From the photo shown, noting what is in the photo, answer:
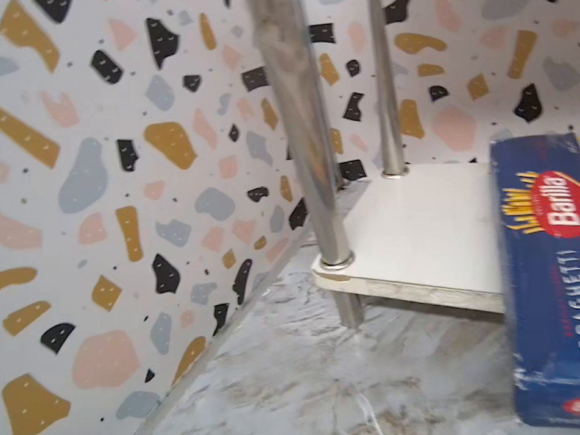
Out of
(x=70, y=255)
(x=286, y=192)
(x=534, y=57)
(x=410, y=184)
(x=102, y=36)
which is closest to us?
(x=70, y=255)

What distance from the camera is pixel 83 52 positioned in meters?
0.372

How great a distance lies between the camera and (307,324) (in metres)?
0.385

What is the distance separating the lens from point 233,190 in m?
0.517

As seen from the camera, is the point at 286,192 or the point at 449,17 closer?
the point at 449,17

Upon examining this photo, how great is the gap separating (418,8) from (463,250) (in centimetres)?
32.9

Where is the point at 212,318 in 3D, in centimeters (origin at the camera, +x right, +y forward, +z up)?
(-8.9, 48.7, -11.3)

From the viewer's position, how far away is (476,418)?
0.259m

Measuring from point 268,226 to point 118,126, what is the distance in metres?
0.237

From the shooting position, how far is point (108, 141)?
0.388 meters

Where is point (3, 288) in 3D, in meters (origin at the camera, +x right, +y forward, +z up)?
(-0.209, 0.321, -0.050)

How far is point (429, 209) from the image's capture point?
370 millimetres

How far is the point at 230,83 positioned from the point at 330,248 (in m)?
0.269

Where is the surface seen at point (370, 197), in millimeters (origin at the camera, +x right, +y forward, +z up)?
(86, 423, 18)

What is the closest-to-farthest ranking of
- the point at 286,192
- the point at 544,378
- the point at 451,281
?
the point at 544,378
the point at 451,281
the point at 286,192

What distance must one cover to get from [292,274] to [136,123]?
21.1 cm

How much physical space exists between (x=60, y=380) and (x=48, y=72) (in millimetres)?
231

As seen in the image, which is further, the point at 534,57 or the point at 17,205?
the point at 534,57

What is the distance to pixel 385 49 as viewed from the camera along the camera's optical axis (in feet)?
1.300

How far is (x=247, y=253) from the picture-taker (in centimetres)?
53.9

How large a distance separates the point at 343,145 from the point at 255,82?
176mm

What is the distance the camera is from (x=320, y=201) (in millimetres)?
313

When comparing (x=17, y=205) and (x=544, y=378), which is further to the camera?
(x=17, y=205)
